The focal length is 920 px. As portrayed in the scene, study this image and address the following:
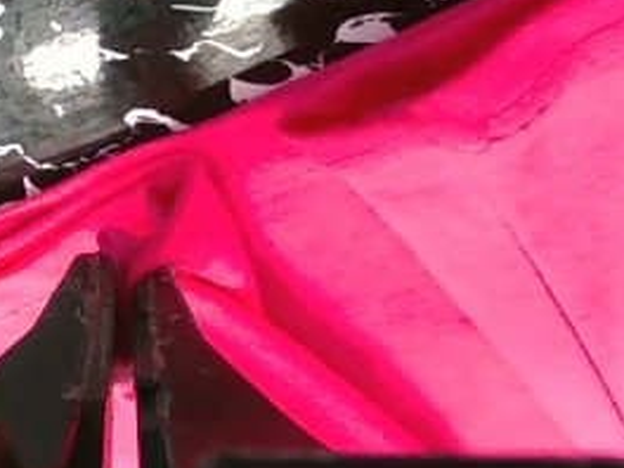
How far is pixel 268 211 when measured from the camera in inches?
6.51

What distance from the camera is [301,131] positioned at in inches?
5.29

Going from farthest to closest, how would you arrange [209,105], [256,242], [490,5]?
[256,242], [209,105], [490,5]

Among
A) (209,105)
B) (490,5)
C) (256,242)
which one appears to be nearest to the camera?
(490,5)

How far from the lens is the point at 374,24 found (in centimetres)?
13.9

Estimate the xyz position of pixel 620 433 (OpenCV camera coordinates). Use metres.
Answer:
(0.068, 0.045, 0.228)

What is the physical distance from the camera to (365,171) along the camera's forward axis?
0.504 ft

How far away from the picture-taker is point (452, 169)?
6.02 inches

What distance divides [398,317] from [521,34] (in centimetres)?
8.0

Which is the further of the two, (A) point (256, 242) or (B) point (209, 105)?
(A) point (256, 242)

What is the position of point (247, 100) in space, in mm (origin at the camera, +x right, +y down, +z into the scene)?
(-11, -22, 149)

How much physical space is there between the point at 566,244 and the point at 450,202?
26 millimetres

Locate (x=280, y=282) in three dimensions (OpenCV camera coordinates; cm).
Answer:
(-0.7, 0.9, 18.2)

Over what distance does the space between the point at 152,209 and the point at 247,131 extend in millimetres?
22

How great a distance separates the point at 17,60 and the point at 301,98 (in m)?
0.045

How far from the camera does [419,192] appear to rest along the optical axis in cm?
15.9

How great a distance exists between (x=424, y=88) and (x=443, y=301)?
0.068 meters

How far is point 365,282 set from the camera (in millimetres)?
183

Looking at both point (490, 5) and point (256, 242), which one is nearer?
point (490, 5)

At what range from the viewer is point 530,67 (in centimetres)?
13.1

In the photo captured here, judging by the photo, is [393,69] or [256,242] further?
[256,242]

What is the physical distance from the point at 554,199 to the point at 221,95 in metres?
0.059

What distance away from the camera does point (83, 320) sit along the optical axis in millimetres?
111
